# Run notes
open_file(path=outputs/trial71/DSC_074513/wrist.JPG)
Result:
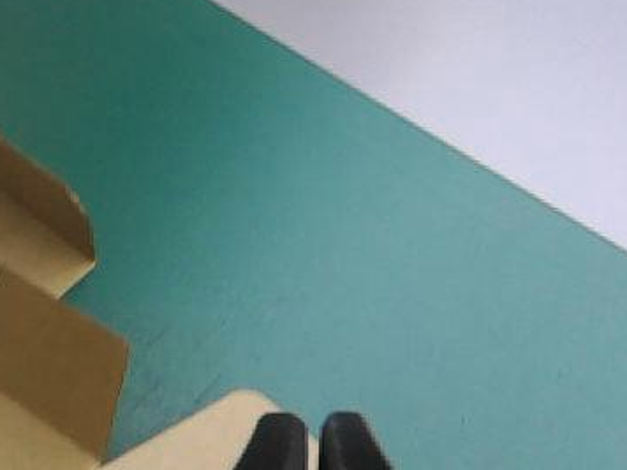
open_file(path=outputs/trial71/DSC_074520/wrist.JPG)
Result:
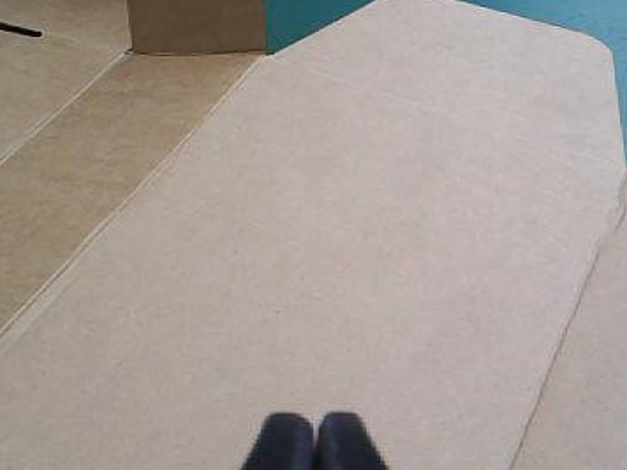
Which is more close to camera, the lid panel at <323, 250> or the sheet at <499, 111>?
The lid panel.
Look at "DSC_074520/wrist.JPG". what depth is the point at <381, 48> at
471 mm.
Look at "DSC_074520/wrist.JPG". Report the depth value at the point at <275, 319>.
338 mm.
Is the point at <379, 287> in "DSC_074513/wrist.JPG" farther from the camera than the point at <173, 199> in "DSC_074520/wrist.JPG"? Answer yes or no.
Yes.
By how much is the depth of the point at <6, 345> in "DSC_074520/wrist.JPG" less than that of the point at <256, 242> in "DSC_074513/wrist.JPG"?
273 mm.
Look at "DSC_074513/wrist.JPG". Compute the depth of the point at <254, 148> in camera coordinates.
658 mm.
